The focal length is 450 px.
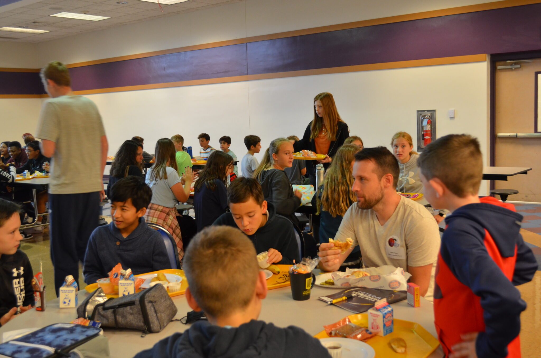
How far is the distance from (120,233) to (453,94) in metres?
6.62

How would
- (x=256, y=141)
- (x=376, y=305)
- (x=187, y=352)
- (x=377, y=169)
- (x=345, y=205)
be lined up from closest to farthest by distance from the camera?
(x=187, y=352), (x=376, y=305), (x=377, y=169), (x=345, y=205), (x=256, y=141)

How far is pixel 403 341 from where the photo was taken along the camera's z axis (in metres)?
1.50

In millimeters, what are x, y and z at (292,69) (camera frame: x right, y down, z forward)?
(458, -2322, 9484)

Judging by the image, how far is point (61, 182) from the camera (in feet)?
11.4

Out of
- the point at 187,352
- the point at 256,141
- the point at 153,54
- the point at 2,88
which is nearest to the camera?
the point at 187,352

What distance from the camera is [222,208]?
4352 millimetres

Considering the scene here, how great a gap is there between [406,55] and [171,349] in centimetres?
792

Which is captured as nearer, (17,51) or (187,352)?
(187,352)

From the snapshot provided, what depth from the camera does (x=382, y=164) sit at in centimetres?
240

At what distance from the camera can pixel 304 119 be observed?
9.51m

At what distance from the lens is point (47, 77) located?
11.6 ft

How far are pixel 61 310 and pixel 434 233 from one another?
180 centimetres

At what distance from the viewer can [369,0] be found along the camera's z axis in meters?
8.23

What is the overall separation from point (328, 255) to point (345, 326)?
2.12 ft

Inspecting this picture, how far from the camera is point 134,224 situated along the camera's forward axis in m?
2.76

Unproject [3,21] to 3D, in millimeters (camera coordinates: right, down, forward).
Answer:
(-6807, -4011, 11375)

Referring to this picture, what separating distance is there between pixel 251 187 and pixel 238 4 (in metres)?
8.50

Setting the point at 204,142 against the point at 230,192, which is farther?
the point at 204,142

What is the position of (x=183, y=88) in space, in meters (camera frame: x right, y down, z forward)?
(-2.22, -2.33, 11.43)

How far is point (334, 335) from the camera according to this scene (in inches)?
62.1

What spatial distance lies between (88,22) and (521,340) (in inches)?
477

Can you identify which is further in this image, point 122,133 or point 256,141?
point 122,133
